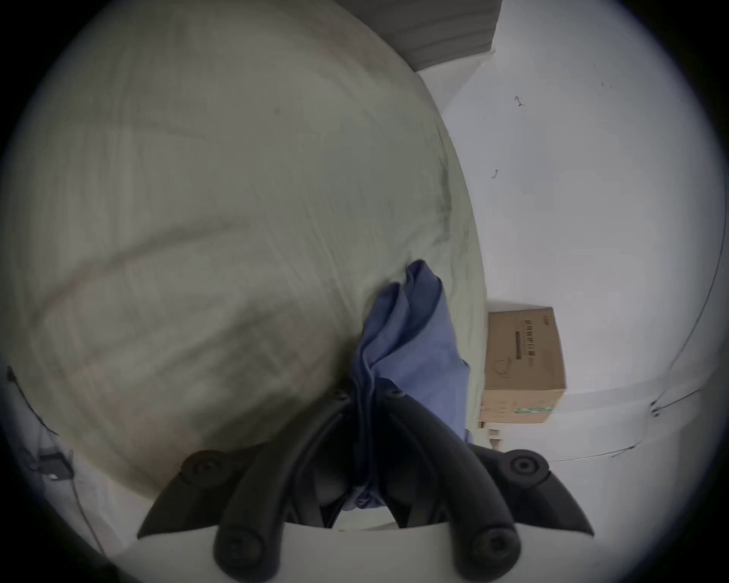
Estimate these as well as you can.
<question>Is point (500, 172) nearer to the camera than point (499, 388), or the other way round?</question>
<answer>Point (500, 172), it seems.</answer>
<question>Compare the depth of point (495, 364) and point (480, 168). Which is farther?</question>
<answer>Point (495, 364) is farther.</answer>
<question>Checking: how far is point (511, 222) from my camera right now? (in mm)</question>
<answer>That's 922 mm.</answer>
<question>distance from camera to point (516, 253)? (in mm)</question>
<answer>Approximately 1013 mm.</answer>
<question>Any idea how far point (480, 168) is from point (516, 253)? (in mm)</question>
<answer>Around 516 mm.</answer>
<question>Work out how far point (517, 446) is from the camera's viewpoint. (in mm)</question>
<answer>Looks like 1939 mm.</answer>
